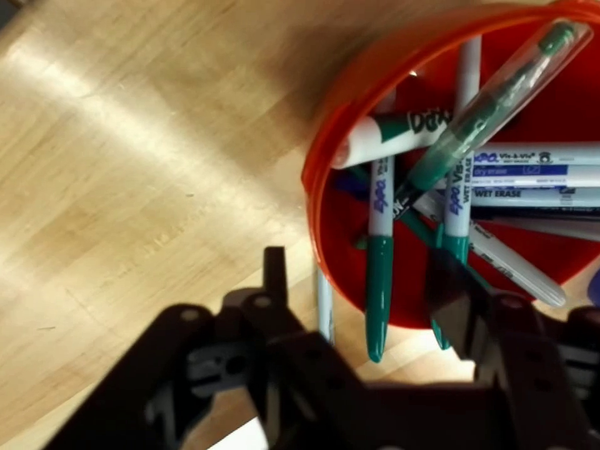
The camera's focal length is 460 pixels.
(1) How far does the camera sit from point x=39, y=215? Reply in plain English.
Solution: 23.3 cm.
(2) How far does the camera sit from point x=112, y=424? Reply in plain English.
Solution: 7.9 cm.
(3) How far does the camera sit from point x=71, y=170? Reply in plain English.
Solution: 22.3 cm.
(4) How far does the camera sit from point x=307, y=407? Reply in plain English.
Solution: 8.3 cm.
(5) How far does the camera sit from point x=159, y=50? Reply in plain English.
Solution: 20.1 cm.
